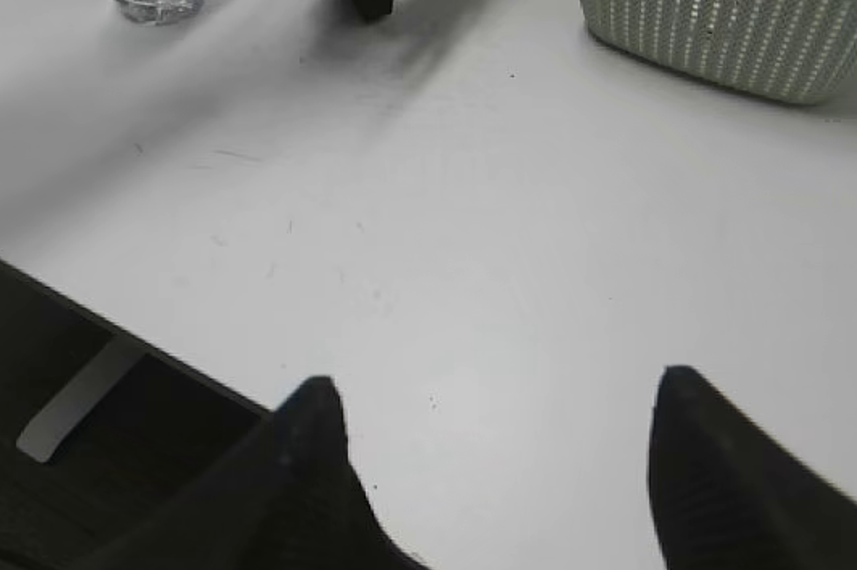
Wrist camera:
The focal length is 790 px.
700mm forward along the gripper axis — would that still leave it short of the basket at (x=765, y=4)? no
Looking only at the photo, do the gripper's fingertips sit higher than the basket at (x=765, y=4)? no
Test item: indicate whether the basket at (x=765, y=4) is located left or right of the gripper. right
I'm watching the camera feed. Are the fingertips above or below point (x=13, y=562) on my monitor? above
